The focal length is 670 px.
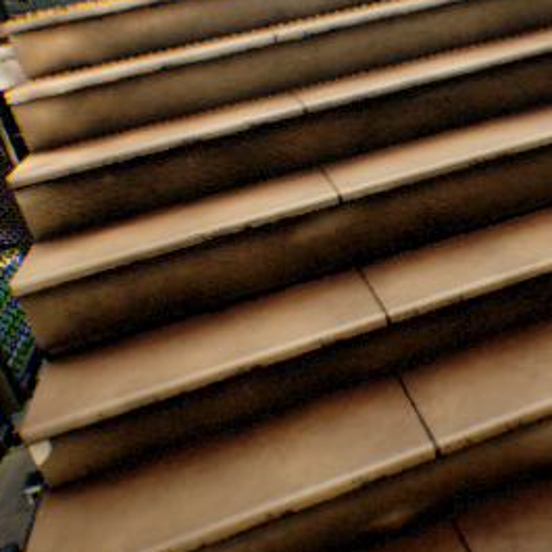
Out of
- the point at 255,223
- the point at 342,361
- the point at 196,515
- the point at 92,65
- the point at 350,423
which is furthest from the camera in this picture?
the point at 92,65

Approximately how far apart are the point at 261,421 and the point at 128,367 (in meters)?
0.43

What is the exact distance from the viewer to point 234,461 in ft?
6.20

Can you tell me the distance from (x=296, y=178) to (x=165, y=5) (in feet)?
3.56

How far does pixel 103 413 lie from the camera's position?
196 centimetres

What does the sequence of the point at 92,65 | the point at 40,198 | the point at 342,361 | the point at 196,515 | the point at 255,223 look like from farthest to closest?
the point at 92,65
the point at 40,198
the point at 255,223
the point at 342,361
the point at 196,515

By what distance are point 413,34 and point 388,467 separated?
6.01 feet

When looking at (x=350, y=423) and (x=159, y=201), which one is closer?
(x=350, y=423)

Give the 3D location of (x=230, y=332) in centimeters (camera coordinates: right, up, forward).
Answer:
(-12, -16, 212)

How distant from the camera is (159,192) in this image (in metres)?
2.49

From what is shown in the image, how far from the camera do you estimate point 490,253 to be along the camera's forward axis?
2.10 metres

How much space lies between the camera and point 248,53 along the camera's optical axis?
2671 mm

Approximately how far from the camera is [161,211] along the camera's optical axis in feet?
8.13

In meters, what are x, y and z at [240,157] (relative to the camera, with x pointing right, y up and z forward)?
(-0.11, 0.44, 2.47)

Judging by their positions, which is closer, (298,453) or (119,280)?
(298,453)

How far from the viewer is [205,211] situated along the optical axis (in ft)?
7.69

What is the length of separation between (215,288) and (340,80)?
42.0 inches

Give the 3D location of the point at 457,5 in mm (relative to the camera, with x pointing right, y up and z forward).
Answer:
(772, 1160, 2664)

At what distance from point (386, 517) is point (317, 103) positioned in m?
1.41

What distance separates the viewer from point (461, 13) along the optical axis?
2.68m

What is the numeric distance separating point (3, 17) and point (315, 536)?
3132 millimetres

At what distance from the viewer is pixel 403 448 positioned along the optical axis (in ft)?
5.63

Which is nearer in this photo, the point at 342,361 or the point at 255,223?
the point at 342,361
